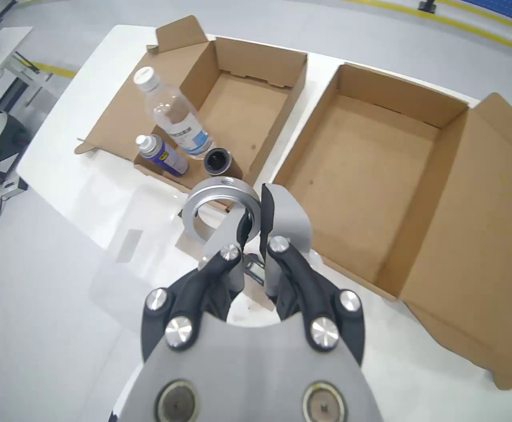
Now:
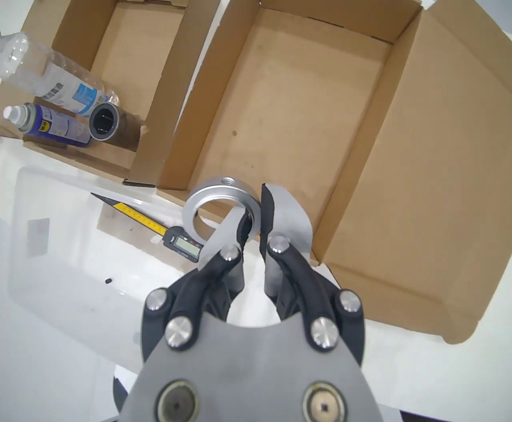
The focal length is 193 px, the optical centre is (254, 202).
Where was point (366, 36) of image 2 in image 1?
[420, 121]
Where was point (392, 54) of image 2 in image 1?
[442, 136]
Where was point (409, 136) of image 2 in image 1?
[464, 199]
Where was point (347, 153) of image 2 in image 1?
[408, 208]
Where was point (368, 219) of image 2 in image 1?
[436, 263]
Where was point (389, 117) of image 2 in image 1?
[449, 184]
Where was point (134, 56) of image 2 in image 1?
[232, 115]
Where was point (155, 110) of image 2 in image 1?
[258, 158]
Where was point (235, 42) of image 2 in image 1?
[319, 117]
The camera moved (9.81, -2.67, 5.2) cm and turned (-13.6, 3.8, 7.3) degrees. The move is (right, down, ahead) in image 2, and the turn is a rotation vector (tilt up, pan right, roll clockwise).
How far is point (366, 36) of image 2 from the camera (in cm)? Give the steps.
Match in image 1: (420, 121)
Lens distortion: too large to triangulate
Estimated depth: about 25.0 cm
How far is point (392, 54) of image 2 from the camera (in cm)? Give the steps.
Match in image 1: (442, 136)
Lens distortion: too large to triangulate
Estimated depth: about 23.5 cm
